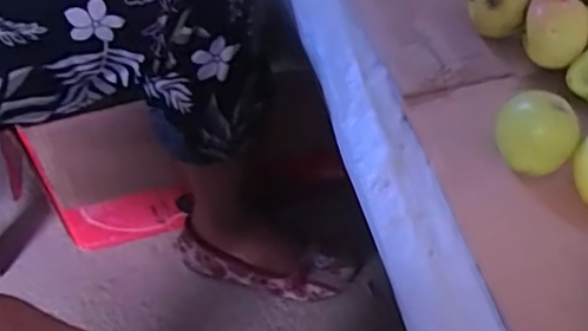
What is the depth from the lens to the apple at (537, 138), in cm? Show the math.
Edges: (494, 133), (581, 133)
Physical size across the view ≈ 6.4 cm
Size in the image = 581 - 494 = 87 px
Focal length ≈ 700 px
Depth = focal length × physical size / size in the image = 700 × 6.4 / 87 = 51.5 cm
